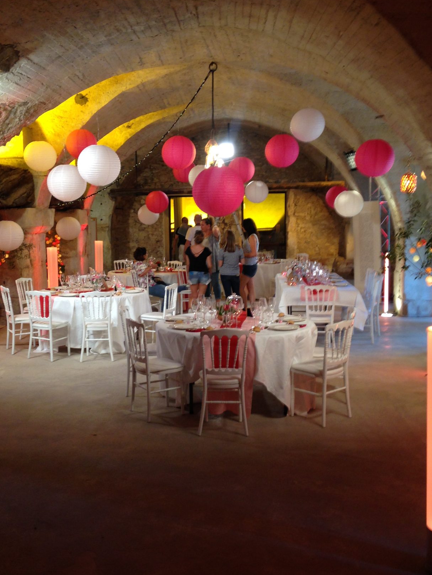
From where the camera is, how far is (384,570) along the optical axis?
2.94 meters

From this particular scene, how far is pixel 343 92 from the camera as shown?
9748 mm

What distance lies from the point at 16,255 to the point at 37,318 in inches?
151

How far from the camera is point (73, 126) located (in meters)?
9.94

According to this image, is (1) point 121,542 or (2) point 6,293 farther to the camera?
(2) point 6,293

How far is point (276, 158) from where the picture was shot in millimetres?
8045

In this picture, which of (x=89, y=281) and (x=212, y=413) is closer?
(x=212, y=413)

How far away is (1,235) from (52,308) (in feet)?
5.42

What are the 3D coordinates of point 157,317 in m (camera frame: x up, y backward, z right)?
(-0.39, -7.76, -0.76)

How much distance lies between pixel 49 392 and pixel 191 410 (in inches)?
59.1

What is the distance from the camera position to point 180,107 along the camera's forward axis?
12955mm

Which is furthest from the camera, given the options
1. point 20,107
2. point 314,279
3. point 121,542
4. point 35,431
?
point 314,279

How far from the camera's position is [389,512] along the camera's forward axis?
3514mm

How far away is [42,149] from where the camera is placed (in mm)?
8447

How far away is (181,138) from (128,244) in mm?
9092

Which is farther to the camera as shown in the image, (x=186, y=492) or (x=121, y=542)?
(x=186, y=492)

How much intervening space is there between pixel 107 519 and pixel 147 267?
23.0ft

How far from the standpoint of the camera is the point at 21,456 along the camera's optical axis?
14.1ft

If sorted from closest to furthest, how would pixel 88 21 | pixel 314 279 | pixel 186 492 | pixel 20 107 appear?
1. pixel 186 492
2. pixel 88 21
3. pixel 20 107
4. pixel 314 279

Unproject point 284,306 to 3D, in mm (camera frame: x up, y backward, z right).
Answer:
(-259, -8244, 924)

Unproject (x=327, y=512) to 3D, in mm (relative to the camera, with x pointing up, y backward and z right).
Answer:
(-1287, -3509, 635)

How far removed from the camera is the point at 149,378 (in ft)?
17.3

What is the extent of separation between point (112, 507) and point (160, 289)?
255 inches
